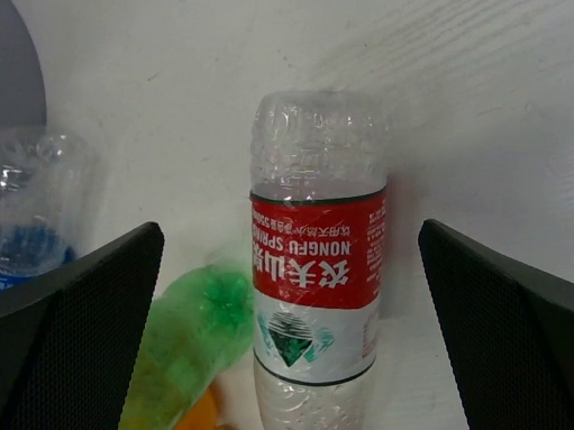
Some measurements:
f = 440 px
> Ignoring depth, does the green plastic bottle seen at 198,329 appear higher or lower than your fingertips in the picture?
lower
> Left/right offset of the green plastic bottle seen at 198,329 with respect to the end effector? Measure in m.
left 0.05
